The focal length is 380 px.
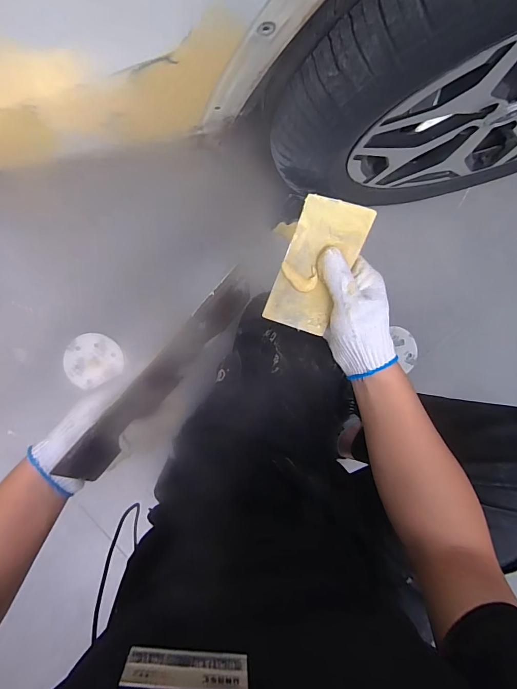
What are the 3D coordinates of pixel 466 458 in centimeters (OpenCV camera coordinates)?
(27.9, 15.2, 50.8)

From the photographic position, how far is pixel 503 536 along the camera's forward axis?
1.517 ft

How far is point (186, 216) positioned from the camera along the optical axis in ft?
2.523

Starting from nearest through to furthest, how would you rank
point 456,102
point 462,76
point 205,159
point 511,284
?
point 462,76
point 456,102
point 205,159
point 511,284

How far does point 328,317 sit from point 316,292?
3.1 cm

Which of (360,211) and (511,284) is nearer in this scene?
(360,211)

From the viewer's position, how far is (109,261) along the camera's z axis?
83.3cm

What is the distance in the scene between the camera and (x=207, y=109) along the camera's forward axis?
15.70 inches

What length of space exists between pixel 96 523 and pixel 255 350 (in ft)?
1.845

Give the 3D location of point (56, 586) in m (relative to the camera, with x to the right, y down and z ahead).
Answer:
(-0.417, 0.499, 0.781)

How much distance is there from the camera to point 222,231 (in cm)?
76.5

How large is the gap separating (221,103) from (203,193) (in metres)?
0.352

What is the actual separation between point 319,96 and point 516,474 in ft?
1.660

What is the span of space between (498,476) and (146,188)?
757mm

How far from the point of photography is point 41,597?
2.518ft

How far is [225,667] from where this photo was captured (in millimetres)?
224

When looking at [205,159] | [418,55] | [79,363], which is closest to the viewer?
[418,55]

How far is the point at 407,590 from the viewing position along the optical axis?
48.1 centimetres

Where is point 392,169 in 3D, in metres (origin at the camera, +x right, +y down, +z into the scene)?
(0.238, -0.310, 0.672)

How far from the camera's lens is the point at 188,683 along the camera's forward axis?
0.689ft

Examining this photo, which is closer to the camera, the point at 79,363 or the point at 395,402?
the point at 395,402

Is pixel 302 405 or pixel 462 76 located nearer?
pixel 462 76

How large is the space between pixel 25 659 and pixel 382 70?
1.095m
